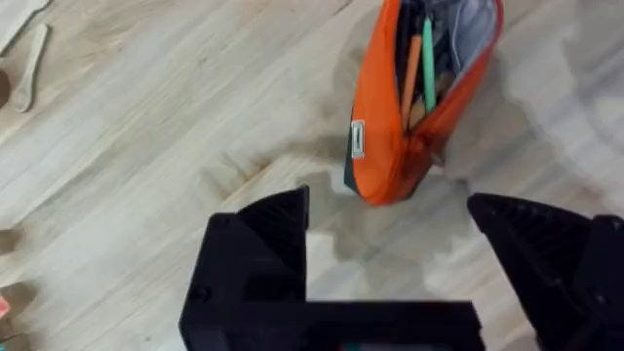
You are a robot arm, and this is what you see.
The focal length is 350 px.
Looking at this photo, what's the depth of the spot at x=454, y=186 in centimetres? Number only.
39.6
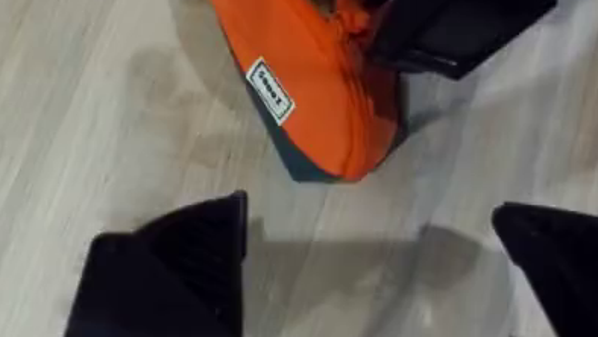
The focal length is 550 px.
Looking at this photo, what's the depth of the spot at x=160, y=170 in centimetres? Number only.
35.4
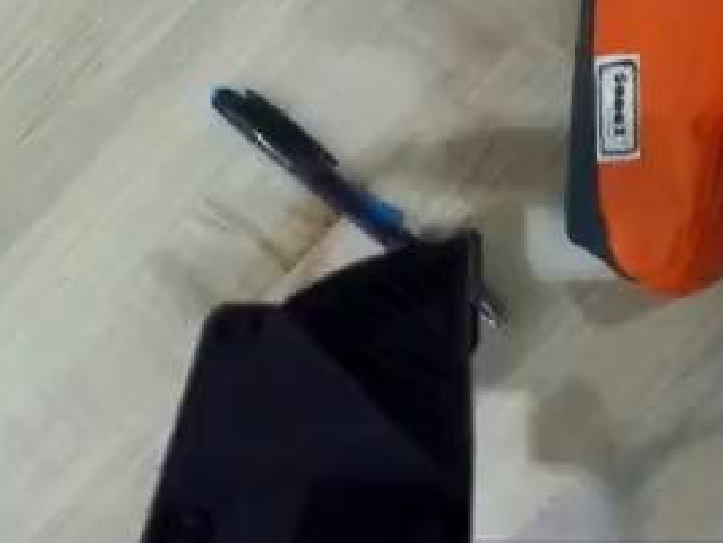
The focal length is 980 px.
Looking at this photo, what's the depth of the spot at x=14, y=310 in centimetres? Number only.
42.5
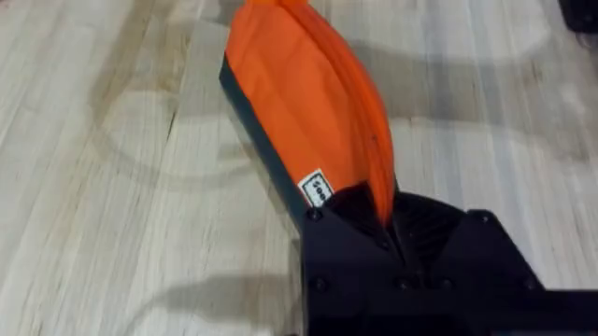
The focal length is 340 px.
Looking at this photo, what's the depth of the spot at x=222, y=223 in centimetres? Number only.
26.7
